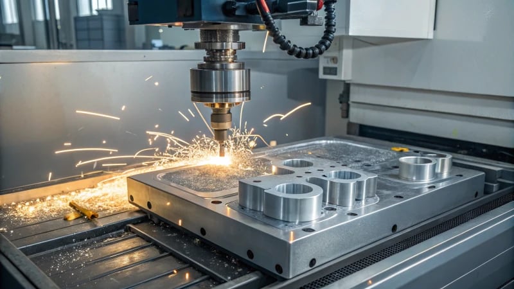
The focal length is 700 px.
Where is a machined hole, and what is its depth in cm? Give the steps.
Location: (293, 188)
Edge pixels: (275, 188), (311, 189)
Apparent size = √((311 - 275)² + (189 - 188)²) = 36 px
True size ≈ 5.1 cm
Depth = focal length · true size / apparent size = 700 · 5.1 / 36 = 99.2 cm
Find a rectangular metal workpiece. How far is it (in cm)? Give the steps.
Location: (297, 176)
Edge pixels: (132, 202), (482, 189)
Apparent size = √((482 - 132)² + (202 - 189)²) = 350 px
True size ≈ 49.3 cm
Depth = focal length · true size / apparent size = 700 · 49.3 / 350 = 98.6 cm
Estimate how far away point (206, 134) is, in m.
1.523
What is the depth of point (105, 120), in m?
1.338
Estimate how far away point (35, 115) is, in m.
1.243
